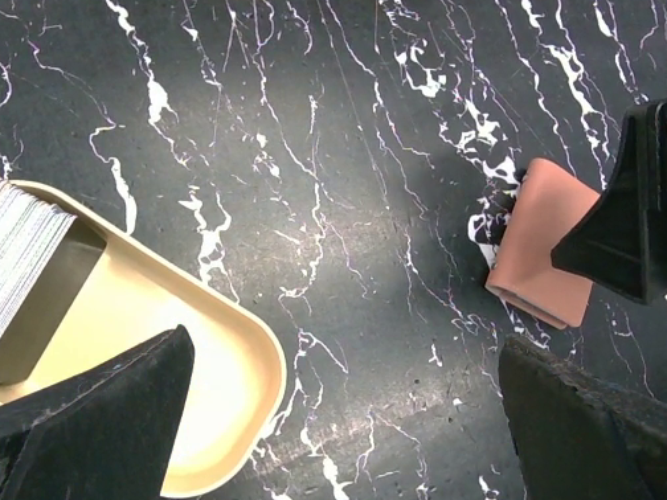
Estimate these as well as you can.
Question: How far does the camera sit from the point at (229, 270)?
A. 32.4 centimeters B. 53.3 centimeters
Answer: A

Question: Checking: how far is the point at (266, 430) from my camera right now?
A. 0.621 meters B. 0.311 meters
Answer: B

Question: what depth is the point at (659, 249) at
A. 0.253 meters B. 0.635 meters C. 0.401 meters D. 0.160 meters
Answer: A

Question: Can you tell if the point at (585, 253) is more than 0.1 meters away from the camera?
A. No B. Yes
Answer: B

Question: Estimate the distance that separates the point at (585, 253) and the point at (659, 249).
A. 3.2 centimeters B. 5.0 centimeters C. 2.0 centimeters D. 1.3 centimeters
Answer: B

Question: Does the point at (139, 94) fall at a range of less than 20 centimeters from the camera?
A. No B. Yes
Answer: A

